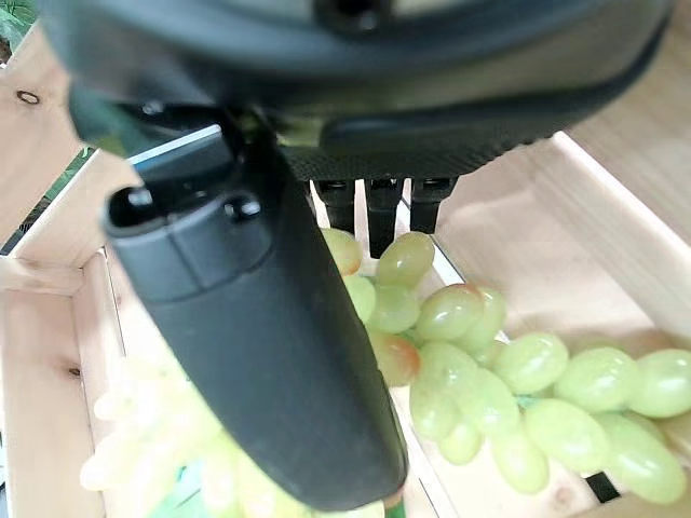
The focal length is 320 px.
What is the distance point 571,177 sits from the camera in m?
0.146

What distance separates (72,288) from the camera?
306 millimetres

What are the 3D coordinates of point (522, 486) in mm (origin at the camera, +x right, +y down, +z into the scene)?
(72, 89, 132)

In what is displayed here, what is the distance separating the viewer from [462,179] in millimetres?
192

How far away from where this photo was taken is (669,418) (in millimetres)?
126

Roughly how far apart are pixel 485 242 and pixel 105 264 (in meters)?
0.317

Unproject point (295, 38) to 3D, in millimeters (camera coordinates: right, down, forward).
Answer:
(-6, -29, 41)

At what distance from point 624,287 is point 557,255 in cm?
3.1

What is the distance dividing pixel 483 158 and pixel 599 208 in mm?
111

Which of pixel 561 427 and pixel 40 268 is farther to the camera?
pixel 40 268

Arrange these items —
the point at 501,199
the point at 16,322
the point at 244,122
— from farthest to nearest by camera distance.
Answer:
the point at 16,322 → the point at 501,199 → the point at 244,122

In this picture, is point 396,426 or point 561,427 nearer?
point 396,426

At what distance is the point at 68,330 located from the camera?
29.3 cm

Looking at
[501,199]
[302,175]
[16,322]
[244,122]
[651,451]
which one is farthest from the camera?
[16,322]

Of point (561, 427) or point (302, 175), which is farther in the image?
point (561, 427)

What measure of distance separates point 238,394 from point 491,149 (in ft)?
0.216

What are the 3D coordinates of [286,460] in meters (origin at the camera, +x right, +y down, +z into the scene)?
(-0.012, 0.041, 0.070)

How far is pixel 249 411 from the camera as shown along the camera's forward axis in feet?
0.209

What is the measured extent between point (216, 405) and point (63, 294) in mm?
338

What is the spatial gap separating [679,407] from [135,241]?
18.4 cm

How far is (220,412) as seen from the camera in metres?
0.064

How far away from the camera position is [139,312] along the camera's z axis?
0.268 meters

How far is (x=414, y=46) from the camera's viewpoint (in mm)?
40
